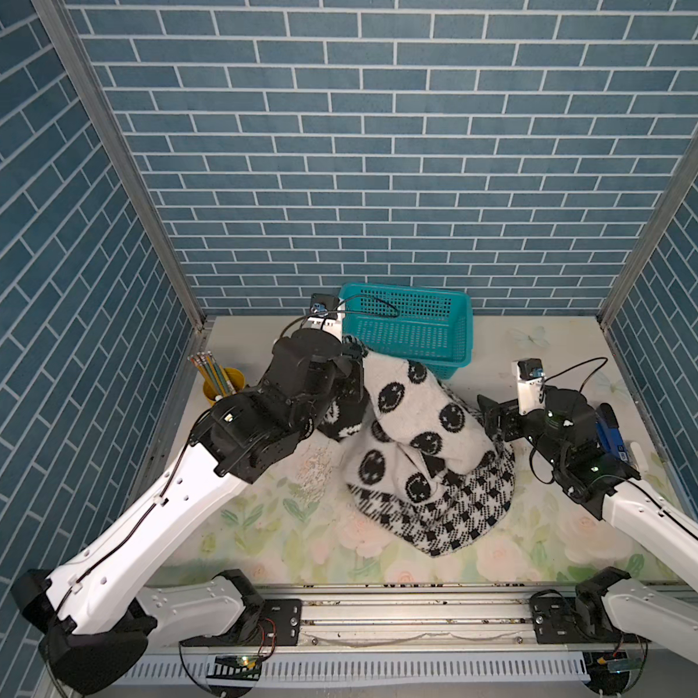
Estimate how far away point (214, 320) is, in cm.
122.4
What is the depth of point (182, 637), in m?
0.553
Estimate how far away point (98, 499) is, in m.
0.840
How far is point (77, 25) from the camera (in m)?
0.733
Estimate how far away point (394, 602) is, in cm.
78.4
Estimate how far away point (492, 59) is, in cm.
77.7
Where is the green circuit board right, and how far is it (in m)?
(616, 665), 0.717 m
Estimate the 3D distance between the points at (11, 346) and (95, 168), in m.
0.402
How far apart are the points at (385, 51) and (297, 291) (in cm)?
62.2
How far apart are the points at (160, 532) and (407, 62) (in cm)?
83.0
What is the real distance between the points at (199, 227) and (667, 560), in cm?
110.5
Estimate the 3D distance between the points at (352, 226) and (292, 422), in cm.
69.7
